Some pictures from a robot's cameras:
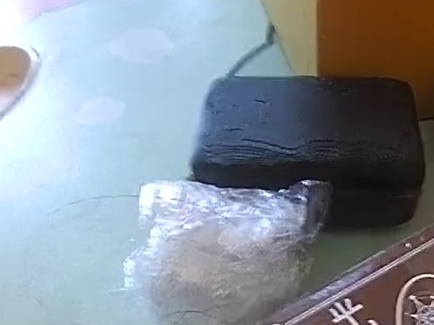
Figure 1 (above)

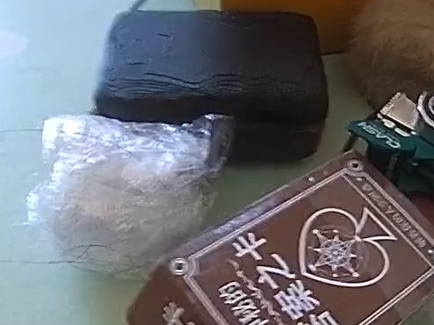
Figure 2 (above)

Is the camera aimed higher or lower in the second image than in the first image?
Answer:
lower
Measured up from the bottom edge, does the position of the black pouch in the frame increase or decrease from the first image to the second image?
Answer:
increase
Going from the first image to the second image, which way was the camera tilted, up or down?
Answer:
down
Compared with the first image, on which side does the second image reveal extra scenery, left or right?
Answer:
right
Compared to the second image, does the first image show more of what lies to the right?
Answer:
no
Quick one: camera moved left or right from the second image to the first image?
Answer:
left
